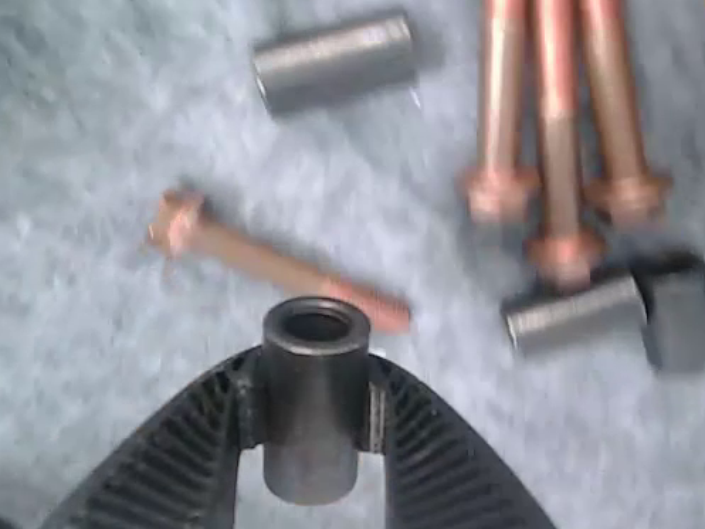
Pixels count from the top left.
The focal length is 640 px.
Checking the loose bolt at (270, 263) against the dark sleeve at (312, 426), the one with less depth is the dark sleeve.
